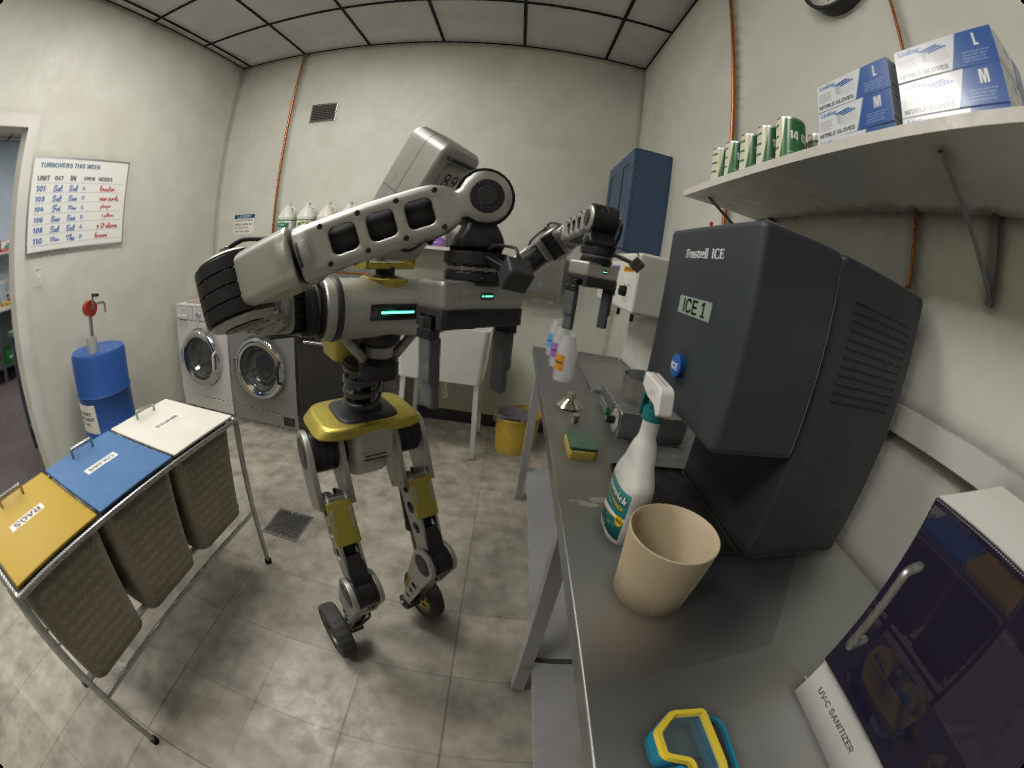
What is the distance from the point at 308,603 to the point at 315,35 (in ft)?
11.810

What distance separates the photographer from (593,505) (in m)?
0.672

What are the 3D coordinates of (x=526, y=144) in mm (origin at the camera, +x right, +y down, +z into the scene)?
(102, -1687, 2345)

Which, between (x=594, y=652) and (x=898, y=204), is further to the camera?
(x=898, y=204)

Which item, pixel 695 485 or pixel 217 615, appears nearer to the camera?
pixel 695 485

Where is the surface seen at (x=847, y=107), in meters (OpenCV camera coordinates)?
(0.623, -0.513, 0.379)

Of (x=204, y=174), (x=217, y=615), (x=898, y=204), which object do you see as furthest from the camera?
(x=204, y=174)

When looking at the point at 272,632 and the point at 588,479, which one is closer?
the point at 588,479

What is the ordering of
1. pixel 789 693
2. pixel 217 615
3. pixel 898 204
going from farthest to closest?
pixel 217 615 → pixel 898 204 → pixel 789 693

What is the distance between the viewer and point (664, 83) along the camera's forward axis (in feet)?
5.792

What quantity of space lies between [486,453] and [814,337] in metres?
2.325

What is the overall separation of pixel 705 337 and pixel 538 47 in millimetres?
2872

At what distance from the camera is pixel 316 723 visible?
2.405 feet

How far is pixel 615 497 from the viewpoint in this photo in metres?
0.572

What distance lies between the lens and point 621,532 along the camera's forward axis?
555 mm

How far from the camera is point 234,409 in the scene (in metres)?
2.414

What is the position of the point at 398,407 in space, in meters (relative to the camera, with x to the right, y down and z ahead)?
(-0.294, 0.061, 0.965)

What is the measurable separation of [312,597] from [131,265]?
100.64 inches

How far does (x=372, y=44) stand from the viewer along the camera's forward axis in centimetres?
203.2

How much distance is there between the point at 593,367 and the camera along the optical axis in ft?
5.381

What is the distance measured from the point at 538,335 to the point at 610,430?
1.832 meters

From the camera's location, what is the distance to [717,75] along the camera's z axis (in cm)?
113.4

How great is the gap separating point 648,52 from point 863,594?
3.069 meters
